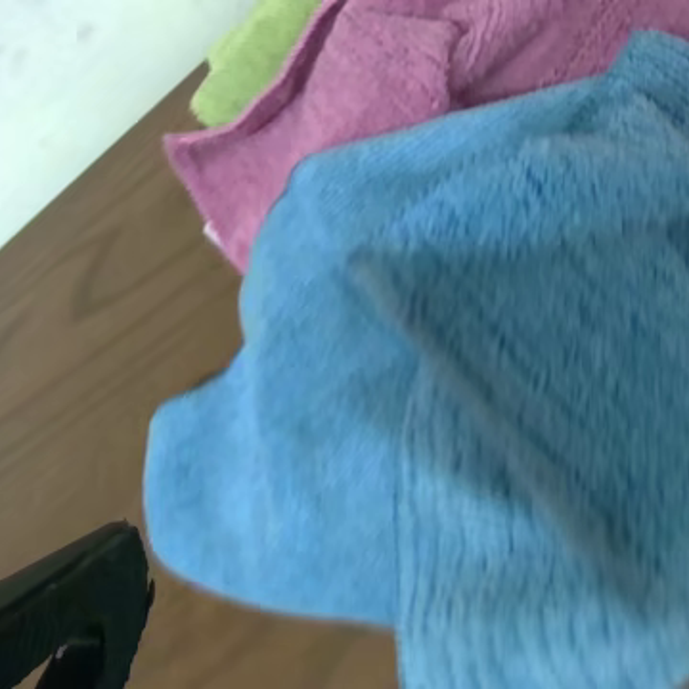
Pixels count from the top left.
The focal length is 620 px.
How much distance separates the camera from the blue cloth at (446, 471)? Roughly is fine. 0.16 m.
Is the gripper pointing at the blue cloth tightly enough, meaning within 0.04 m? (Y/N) Y.
